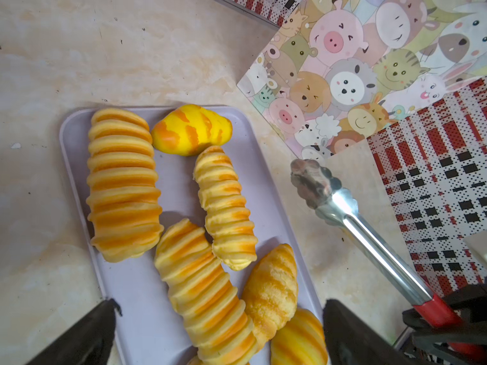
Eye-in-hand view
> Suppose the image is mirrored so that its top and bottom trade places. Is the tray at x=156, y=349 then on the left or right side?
Left.
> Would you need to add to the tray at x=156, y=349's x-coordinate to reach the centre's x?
Yes.
